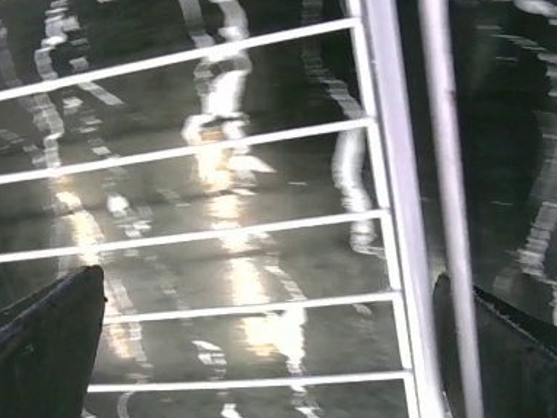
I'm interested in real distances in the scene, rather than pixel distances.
From the spot at (411,247) to the spot at (103,72) it is 12.9 centimetres.
Going straight from the spot at (395,124) to the spot at (82,262) covers 14.0 centimetres.
Between the spot at (82,262) and the spot at (395,124), the object deeper in the scene is the spot at (82,262).
A straight line from the spot at (73,361) to the spot at (43,345) would be 1.9 centimetres long.
The spot at (411,247) and the spot at (43,345) differ in depth, and the closer of them is the spot at (43,345).
The depth at the spot at (373,174) is 20.1 centimetres.
Looking at the spot at (103,72) and the spot at (73,361), the one further back is the spot at (103,72).
